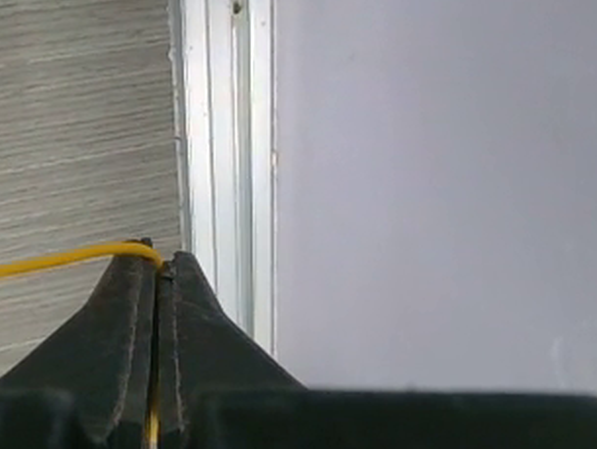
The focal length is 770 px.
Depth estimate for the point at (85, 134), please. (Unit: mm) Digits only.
257
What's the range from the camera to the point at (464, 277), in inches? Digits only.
8.9
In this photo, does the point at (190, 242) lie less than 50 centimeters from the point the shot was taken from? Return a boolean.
True
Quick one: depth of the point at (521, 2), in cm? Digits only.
18.2
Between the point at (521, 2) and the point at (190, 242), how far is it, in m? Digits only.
0.158
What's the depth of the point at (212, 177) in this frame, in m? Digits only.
0.294
